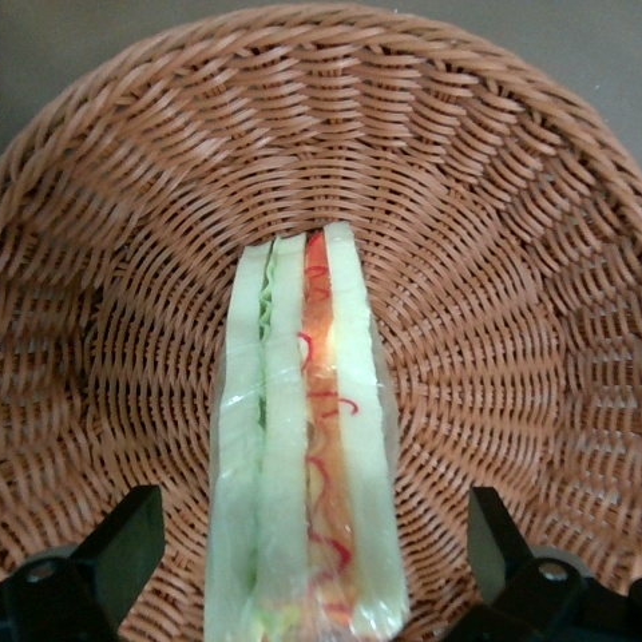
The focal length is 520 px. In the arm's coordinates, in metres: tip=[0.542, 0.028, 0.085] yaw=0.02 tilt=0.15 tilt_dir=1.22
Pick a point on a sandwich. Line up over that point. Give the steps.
Sandwich: at (308, 442)
Where the gripper would land: (319, 494)
Gap right in the image ≈ -0.003 m
Gap up in the image ≈ 0.021 m
Image right, in the arm's axes = (cos(yaw), sin(yaw)) = (cos(0.02), sin(0.02)) = (1.000, 0.020)
Image up, in the arm's axes = (-sin(yaw), cos(yaw)) = (-0.020, 1.000)
Move = gap right × image right + gap up × image up = -0.003 × (1.000, 0.020) + 0.021 × (-0.020, 1.000) = (-0.003, 0.021) m
New position = tip + move = (0.542, 0.028) + (-0.003, 0.021) = (0.539, 0.049) m
Distance to move = √((-0.003)² + 0.021²) = 0.021 m
Lined up to begin with (within 0.02 m)? 0.021 ≥ 0.02, so no
